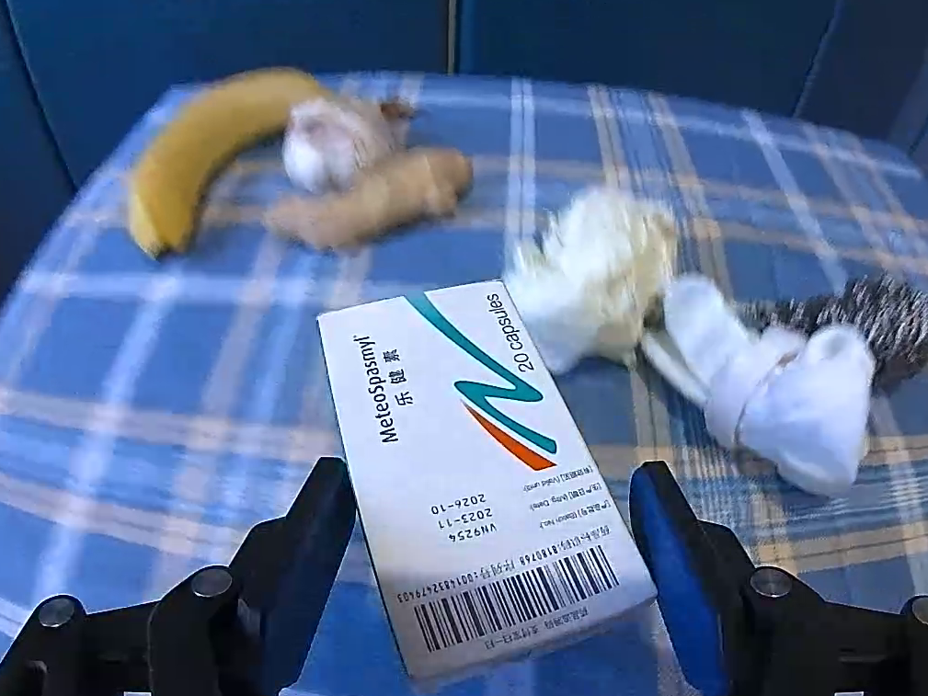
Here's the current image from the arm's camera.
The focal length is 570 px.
Question: What depth direction, closer to the camera or farther from it, takes the banana to the white medicine box at 478,467?
Answer: Closer

Question: Suppose the grey scouring ball doesn't move. Would the white medicine box at 478,467 have to travel farther from the camera or closer to the camera to reach it?
Answer: Farther

Question: Pretend the robot grabs the white medicine box at 478,467 and brings it to the banana. Does the gripper carry it left or right in the frame?
Answer: Left

Question: Which way, left or right, should the banana be dragged across the image to reach the grey scouring ball?
Answer: Right

Question: Moving the white sock horizontally to reach the banana: right or left?
Answer: Left

